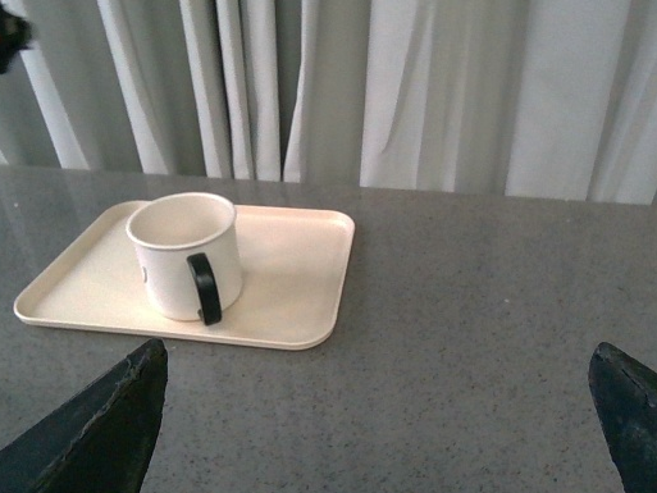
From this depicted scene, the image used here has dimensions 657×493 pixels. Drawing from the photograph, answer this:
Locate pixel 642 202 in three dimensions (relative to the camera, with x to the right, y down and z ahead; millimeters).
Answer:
(388, -54, 619)

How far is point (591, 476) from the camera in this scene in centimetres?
32.9

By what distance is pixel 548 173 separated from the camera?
62.1cm

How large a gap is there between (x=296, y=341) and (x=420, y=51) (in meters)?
0.338

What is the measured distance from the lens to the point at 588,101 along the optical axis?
1.807 feet

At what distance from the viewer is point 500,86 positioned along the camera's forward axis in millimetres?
602

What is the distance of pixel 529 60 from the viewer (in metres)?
0.553

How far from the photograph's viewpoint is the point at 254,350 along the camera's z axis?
0.437 meters

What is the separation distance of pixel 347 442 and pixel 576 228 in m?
0.399

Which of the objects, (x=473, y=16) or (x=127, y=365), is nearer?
(x=127, y=365)

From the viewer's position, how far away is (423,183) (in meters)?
0.673

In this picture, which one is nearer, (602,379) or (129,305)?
(602,379)

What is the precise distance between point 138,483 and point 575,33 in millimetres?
577

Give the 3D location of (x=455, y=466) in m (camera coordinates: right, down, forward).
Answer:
(0.085, 0.147, 0.339)

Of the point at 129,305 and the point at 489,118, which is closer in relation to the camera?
the point at 129,305

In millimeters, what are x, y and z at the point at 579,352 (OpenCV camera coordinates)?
(211, 89, 423)

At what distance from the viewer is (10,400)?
399mm

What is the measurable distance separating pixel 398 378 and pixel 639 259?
12.57 inches

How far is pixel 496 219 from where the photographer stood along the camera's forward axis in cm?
61.7

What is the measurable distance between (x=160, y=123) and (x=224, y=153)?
0.329ft

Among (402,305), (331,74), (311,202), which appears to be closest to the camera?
(402,305)

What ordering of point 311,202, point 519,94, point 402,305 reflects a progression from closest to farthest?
point 402,305 < point 519,94 < point 311,202

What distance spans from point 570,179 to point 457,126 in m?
0.154
